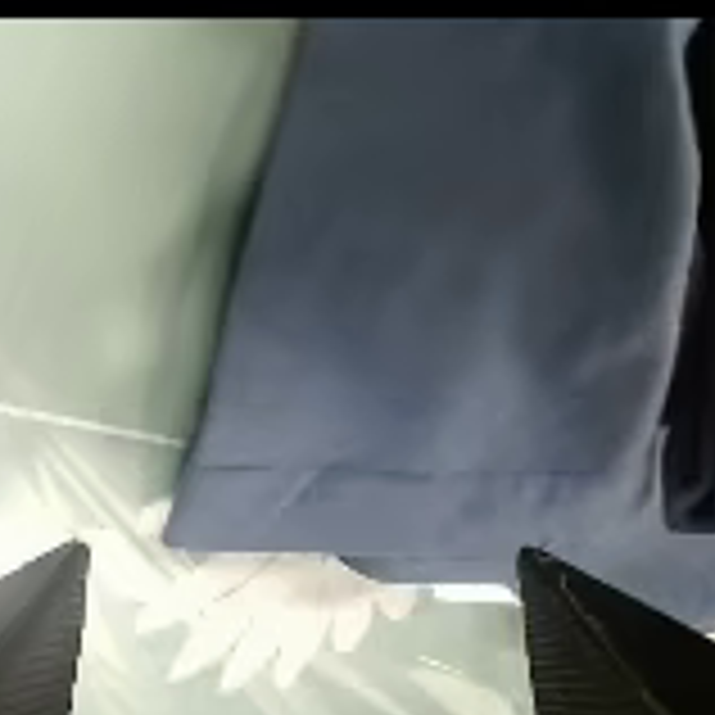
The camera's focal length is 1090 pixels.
Out of the spot at pixel column 196, row 269 and the spot at pixel column 346, row 418, the one further from the camera is the spot at pixel column 346, row 418.
The depth of the spot at pixel column 373, row 115 is 0.199m.
Measured from the camera, the spot at pixel column 509, row 703 is 0.382m away.
The depth of the spot at pixel column 237, row 287 is 0.196m.
Given the spot at pixel column 346, row 590 and the spot at pixel column 441, row 237, the farther one from the lens is the spot at pixel column 346, row 590.
The 3D distance between the spot at pixel column 441, row 237 and the spot at pixel column 509, row 703 comes to 0.216m.
